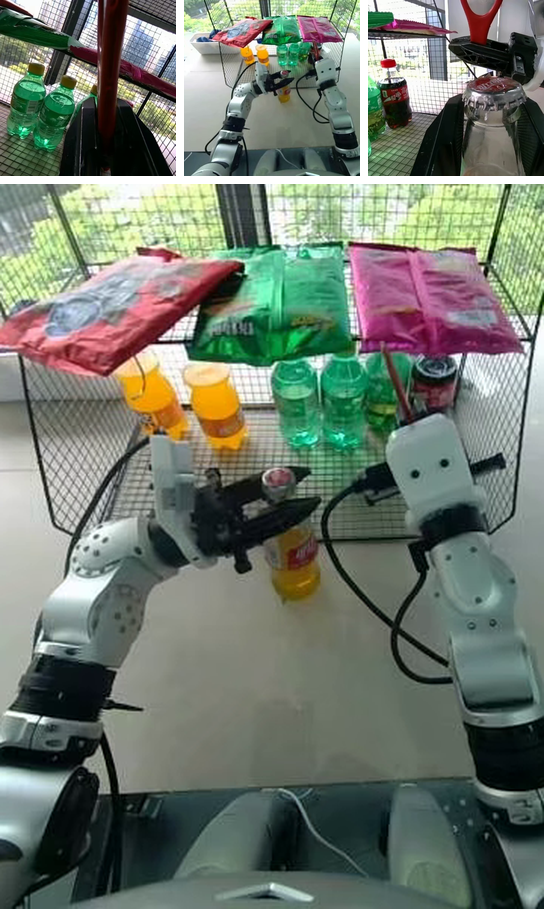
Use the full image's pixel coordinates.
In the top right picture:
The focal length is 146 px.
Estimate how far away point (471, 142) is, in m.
0.084
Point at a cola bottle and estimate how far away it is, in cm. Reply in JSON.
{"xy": [392, 99], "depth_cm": 30.9}
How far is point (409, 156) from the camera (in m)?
0.257
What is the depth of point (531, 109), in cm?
7.7
